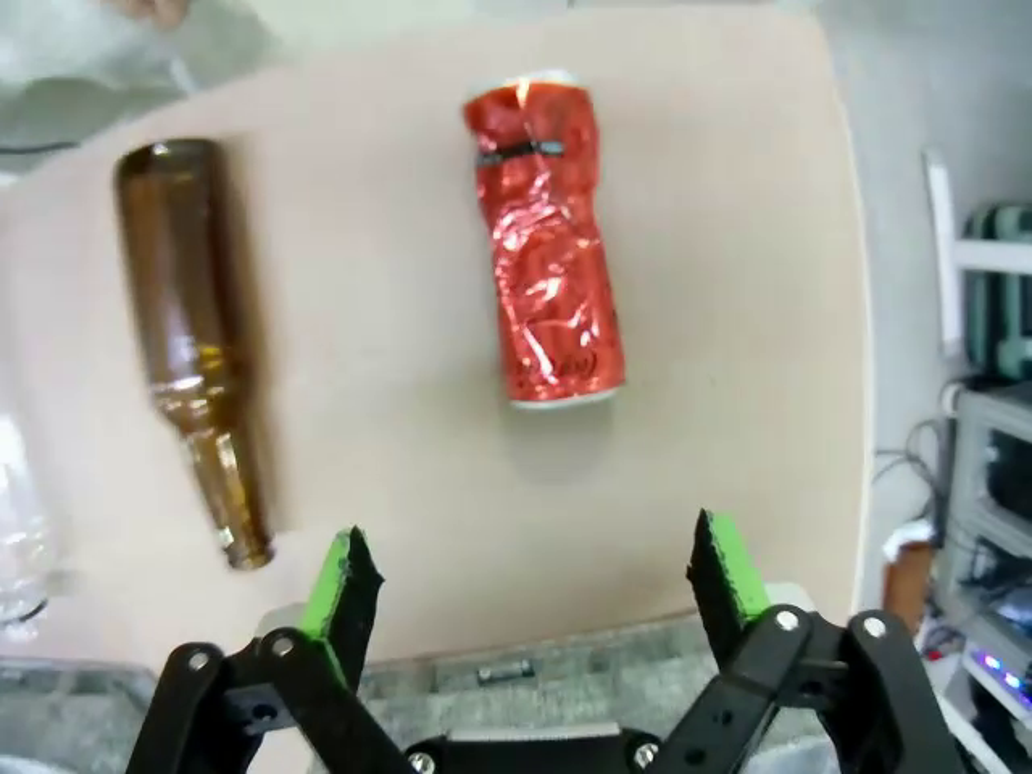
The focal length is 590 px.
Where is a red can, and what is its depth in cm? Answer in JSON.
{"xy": [532, 124], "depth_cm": 19.9}
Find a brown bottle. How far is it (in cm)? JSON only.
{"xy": [166, 181], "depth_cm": 20.1}
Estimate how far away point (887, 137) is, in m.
1.020
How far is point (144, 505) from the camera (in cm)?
26.4
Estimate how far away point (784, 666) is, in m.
0.081
